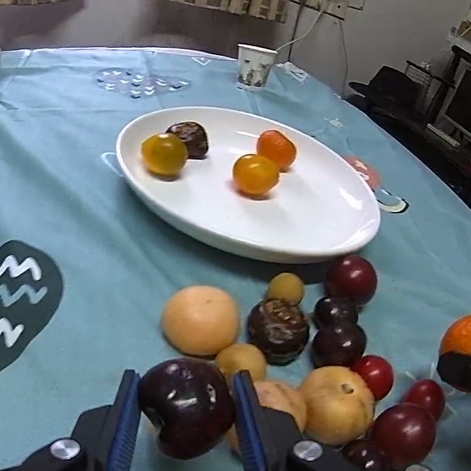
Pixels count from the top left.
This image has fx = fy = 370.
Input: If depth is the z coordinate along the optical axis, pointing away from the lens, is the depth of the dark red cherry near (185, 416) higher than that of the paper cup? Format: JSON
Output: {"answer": "no"}
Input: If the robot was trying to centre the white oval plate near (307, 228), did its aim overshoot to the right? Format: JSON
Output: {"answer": "no"}
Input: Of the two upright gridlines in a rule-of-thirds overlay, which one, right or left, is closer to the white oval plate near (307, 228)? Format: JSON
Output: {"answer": "right"}
